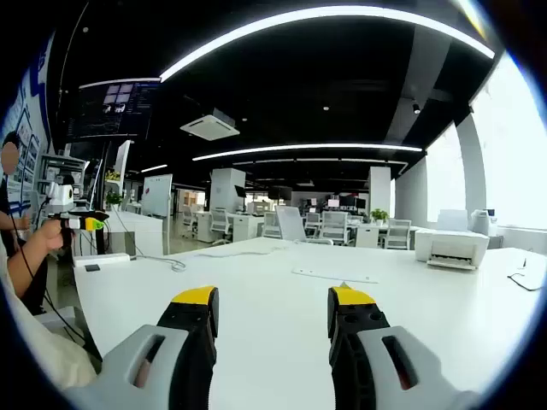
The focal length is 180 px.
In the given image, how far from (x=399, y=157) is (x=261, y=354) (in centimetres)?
562.6

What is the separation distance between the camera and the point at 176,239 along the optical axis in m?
4.07

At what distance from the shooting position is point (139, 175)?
14.347 feet

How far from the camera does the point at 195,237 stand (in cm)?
453.5

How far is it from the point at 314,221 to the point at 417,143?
12.366 feet

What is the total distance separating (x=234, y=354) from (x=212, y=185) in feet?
16.67

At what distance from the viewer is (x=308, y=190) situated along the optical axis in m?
5.49

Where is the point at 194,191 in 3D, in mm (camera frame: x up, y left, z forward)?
(464, 2283, 4883)

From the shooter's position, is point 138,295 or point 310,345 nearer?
point 310,345

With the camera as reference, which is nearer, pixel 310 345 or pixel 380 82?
pixel 310 345

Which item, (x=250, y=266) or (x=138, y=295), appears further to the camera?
(x=250, y=266)

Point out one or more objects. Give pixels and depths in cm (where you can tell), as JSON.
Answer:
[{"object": "printer", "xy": [452, 248]}, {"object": "long white table", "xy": [273, 299], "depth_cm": 37.8}]

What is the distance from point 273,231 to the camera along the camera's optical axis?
12.061 ft

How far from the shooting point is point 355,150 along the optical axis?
14.226ft

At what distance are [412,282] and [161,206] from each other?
271.2 centimetres

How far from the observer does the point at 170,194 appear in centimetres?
214.7

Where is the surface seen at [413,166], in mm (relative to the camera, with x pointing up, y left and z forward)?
(1176, -3961, 3853)

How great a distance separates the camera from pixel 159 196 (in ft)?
7.34
